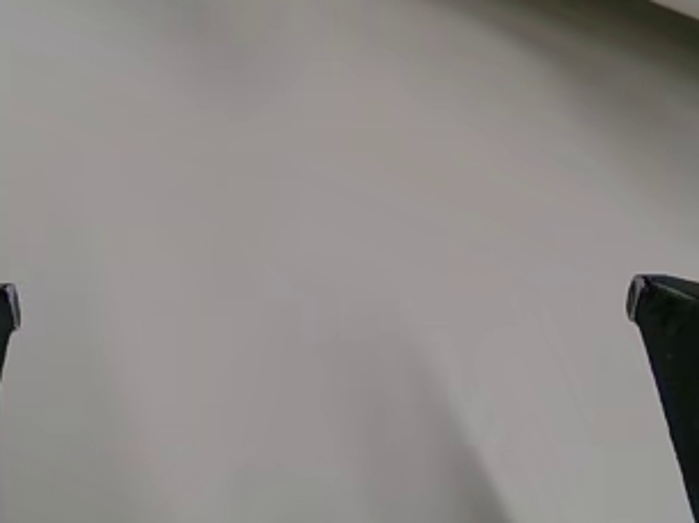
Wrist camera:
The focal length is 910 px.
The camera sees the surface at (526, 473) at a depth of 0.132 metres.
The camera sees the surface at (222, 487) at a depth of 0.128 metres.
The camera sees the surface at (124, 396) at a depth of 0.136 metres.
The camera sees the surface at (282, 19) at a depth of 0.223 metres.
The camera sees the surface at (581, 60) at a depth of 0.212 metres.
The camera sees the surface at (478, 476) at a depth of 0.132 metres.
